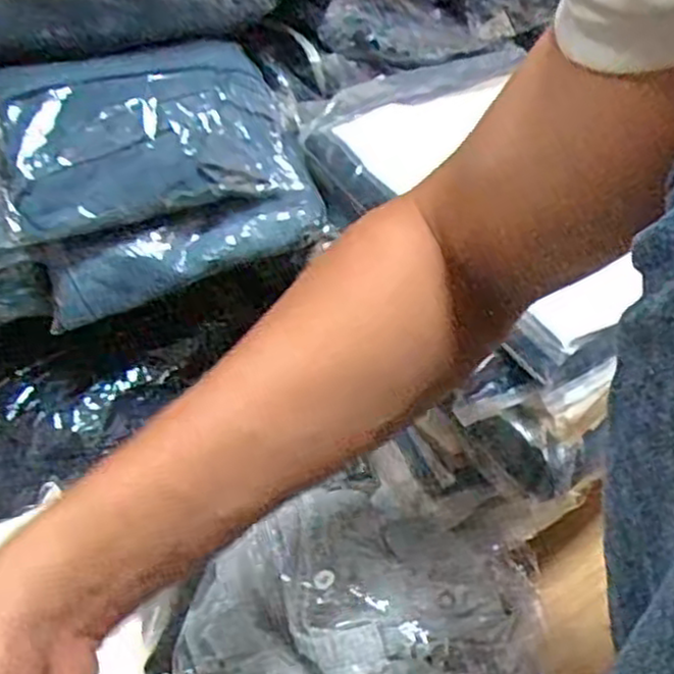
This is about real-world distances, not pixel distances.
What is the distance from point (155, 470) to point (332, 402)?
0.252 feet

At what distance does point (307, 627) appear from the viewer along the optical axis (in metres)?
0.443

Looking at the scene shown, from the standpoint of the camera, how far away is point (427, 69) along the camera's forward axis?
660 mm

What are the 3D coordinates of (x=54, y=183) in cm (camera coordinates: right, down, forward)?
(-19.5, -10.6, 52.6)

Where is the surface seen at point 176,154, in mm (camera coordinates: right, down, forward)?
(-115, -131, 547)

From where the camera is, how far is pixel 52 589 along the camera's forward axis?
0.261 metres

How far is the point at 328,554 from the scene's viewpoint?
1.597ft

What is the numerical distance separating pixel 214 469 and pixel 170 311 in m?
0.319

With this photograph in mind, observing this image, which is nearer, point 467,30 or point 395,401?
point 395,401

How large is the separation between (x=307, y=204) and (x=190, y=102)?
11.3 cm

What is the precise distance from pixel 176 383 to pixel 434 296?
371mm

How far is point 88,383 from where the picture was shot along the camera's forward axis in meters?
0.614

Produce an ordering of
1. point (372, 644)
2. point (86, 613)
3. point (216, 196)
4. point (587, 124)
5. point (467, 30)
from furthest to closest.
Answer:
point (467, 30) → point (216, 196) → point (372, 644) → point (587, 124) → point (86, 613)

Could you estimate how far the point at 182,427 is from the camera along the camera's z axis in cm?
29.8

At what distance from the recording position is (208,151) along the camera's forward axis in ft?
1.816

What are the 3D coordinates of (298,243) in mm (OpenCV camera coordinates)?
(-30, -72, 581)

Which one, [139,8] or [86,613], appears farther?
[139,8]

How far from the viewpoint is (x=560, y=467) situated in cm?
48.9

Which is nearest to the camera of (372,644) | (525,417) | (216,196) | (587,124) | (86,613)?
(86,613)

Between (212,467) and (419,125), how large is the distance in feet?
1.404

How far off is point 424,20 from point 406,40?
2.4 cm

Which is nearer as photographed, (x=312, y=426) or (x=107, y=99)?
(x=312, y=426)

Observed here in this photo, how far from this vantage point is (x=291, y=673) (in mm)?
441
